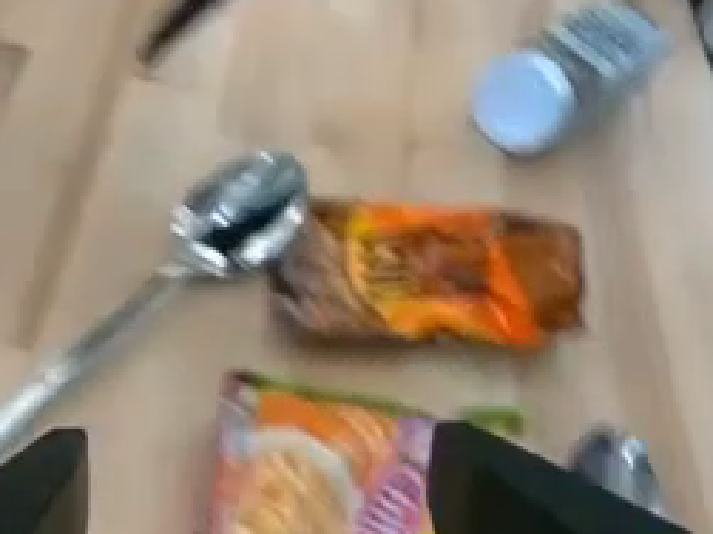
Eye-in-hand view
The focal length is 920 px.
**So is the spot at pixel (120, 242) further from the camera than 22 centimeters, would you say?**
yes

**I'd like the distance from the camera to the spot at pixel (421, 44). In centimetres, please. A rough figure will do. Reply in plain English.**
50 centimeters, roughly.

**Between the spot at pixel (9, 80) and the spot at pixel (345, 467), which is nearer the lens? Reply in plain English.**
The spot at pixel (345, 467) sits closer.

**For this photo, is the spot at pixel (518, 512) or the spot at pixel (157, 472) closer to the camera? Reply in plain English.**
The spot at pixel (518, 512).

**I'd like the distance from the camera to the spot at pixel (333, 262). In centimetres, please. A rough figure will do. Reply in plain English.**
Roughly 37 centimeters.

**Q: distance between the spot at pixel (333, 262) and the spot at pixel (120, 242)? In centimetres, please. A rough figure will do. Reply in plain English.**
It's about 8 centimeters.

**Estimate how far the spot at pixel (157, 472) lies from the spot at pixel (421, 44) in the physical scene. In centimetres, please. A rough figure will do. Reply in plain English.**
Approximately 29 centimeters.

